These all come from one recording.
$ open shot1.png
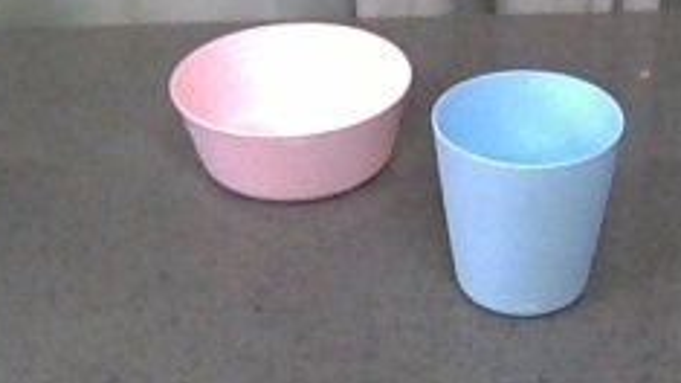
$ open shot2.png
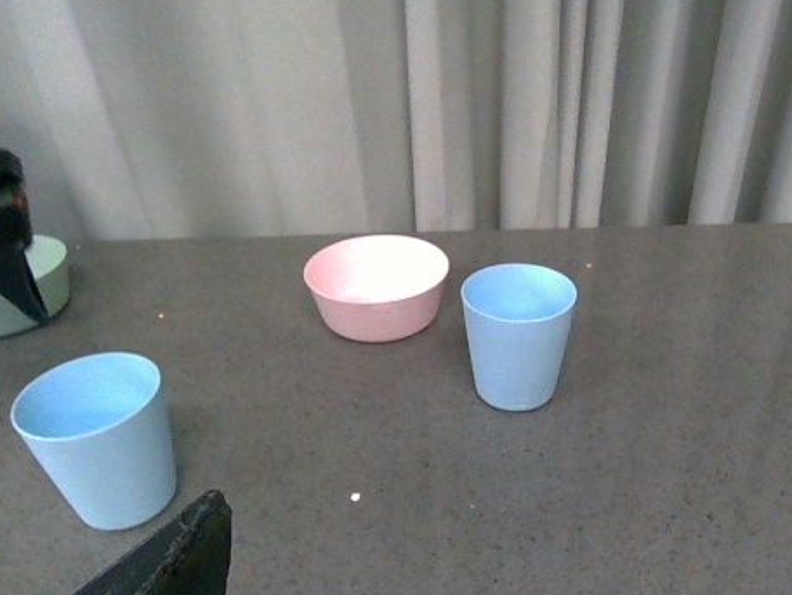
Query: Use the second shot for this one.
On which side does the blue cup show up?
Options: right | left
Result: right
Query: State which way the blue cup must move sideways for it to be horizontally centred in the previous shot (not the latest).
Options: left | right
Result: left
